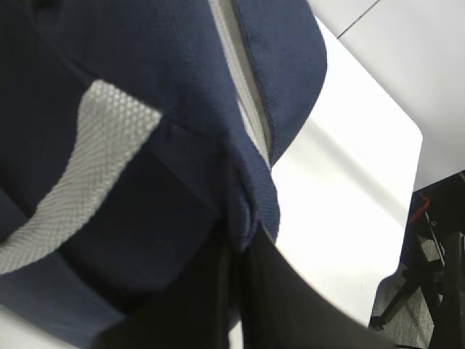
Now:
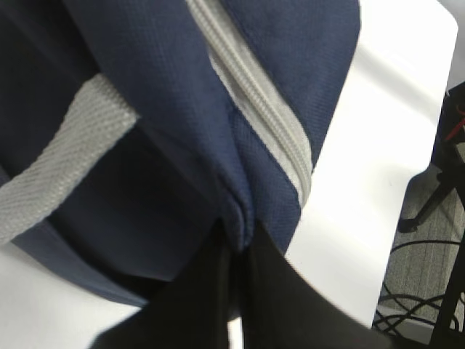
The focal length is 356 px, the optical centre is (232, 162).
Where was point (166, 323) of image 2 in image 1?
on the gripper
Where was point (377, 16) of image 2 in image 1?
[351, 123]
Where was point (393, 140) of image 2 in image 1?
[364, 240]
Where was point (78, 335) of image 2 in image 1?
out of view
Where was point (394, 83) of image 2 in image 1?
[366, 186]
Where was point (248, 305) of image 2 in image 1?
on the gripper
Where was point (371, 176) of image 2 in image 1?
[344, 275]
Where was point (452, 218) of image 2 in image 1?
[417, 318]
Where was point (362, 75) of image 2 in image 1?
[338, 175]
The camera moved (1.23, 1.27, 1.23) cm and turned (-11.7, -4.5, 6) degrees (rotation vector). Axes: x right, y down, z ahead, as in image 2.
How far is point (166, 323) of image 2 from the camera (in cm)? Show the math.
Same point in image 1: it moves with the camera, so can't triangulate
Estimated depth ≈ 6.0 cm
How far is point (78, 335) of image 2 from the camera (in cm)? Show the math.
Same point in image 1: out of view, so can't triangulate
Estimated depth ≈ 23.0 cm
